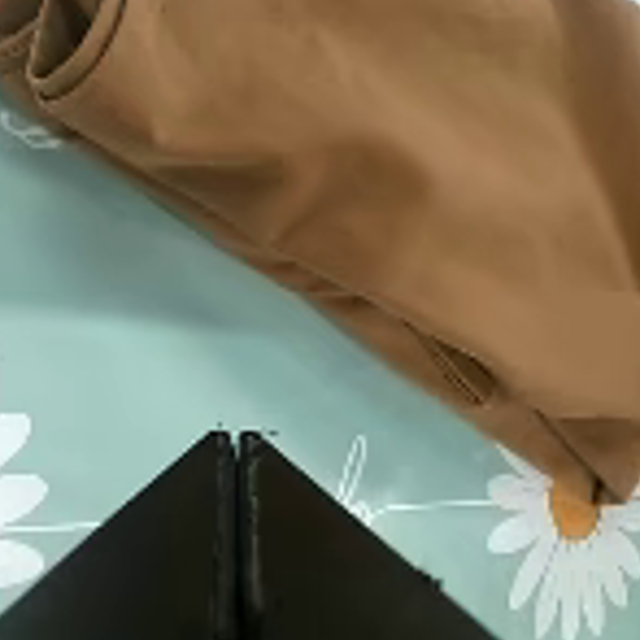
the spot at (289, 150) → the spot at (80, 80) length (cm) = 7.3
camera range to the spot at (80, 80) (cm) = 27.4
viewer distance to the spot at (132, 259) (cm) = 31.8
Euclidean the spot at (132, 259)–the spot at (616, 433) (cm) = 23.2
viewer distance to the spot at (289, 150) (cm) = 32.2
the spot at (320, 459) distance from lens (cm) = 36.6
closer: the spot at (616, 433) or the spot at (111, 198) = spot at (111, 198)
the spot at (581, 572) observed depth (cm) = 46.2
